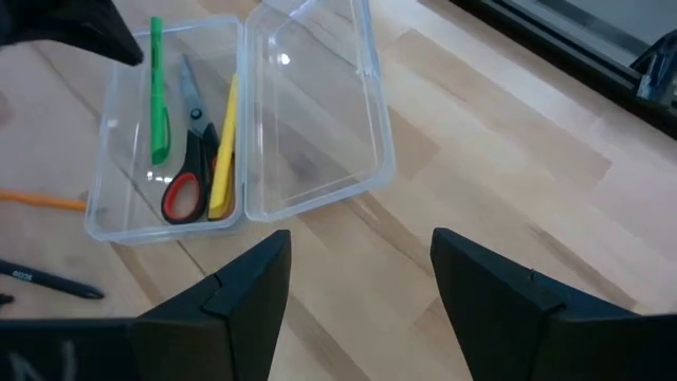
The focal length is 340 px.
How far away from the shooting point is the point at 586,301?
2.50 inches

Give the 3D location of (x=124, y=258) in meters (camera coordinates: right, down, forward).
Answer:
(-0.182, 0.058, 0.293)

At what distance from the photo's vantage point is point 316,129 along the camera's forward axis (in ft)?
1.066

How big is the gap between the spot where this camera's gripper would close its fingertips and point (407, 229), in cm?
18.3

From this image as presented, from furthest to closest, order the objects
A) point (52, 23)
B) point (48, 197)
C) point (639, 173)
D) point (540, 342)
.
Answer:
point (48, 197) > point (639, 173) > point (52, 23) > point (540, 342)

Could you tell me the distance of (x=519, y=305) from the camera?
65 mm

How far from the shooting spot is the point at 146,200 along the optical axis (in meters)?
0.311

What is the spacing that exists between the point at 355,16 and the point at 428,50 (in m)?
0.088

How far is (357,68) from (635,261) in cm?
28.9

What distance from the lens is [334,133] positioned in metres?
0.322

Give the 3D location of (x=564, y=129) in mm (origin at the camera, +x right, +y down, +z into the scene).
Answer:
(205, -55, 308)

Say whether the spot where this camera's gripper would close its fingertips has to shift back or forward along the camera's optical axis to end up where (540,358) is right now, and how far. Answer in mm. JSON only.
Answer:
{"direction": "back", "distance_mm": 49}

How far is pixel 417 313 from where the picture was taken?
0.262m

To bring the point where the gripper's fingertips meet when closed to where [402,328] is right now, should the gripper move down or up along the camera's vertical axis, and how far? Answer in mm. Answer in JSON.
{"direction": "down", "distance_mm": 85}

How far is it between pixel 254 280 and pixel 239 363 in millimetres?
15

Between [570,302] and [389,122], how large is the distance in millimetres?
272

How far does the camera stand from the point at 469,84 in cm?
33.1

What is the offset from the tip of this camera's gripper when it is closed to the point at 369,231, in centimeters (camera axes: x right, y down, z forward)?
(1.7, 1.5, 17.8)

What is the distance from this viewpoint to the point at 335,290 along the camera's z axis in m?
0.272

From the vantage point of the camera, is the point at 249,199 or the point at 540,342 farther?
the point at 249,199

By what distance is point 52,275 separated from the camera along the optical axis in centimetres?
28.8

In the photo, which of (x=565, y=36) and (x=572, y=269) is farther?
(x=565, y=36)

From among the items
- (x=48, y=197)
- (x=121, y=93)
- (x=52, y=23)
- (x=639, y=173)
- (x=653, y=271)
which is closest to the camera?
(x=52, y=23)

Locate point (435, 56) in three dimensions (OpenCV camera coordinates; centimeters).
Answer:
(9.9, -13.5, 34.5)

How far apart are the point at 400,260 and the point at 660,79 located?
26.4 cm

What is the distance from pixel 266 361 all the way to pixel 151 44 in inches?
15.46

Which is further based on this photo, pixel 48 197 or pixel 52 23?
pixel 48 197
